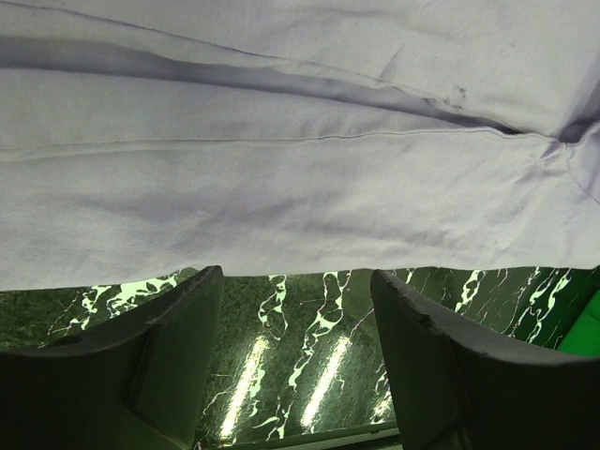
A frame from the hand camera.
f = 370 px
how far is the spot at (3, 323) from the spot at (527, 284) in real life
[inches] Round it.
18 inches

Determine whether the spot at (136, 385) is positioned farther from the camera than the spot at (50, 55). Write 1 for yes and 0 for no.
0

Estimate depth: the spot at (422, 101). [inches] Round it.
9 inches

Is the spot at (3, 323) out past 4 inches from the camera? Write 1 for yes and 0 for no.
1

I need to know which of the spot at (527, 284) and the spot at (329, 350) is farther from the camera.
the spot at (527, 284)

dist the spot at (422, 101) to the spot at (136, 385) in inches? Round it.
8 inches

